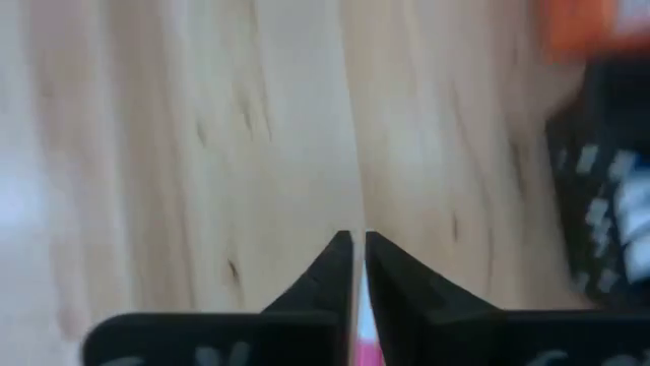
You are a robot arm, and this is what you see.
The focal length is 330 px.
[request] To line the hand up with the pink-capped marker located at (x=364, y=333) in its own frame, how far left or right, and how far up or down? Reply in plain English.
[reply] The alignment correction needed for the pink-capped marker located at (x=364, y=333) in the gripper's frame is 0.9 cm right and 7.5 cm down.
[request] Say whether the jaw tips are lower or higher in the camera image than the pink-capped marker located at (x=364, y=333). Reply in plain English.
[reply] The jaw tips are higher in the camera image.
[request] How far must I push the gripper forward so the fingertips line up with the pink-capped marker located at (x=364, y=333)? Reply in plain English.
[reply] Along the tool axis, the pink-capped marker located at (x=364, y=333) sits beyond the tool tip by 3.5 cm.
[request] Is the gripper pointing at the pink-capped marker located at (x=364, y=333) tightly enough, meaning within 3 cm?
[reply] No.
